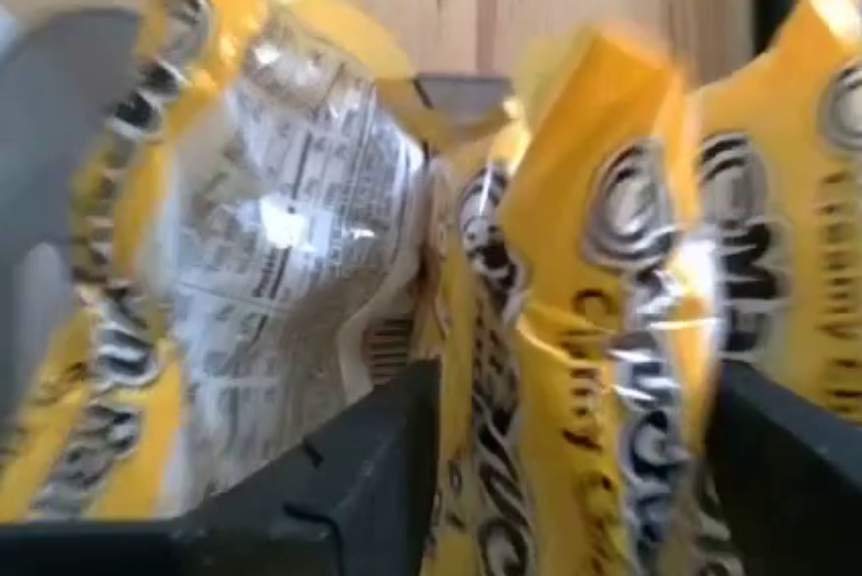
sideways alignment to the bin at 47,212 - 14 centimetres to the left
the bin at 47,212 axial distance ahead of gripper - 8 centimetres
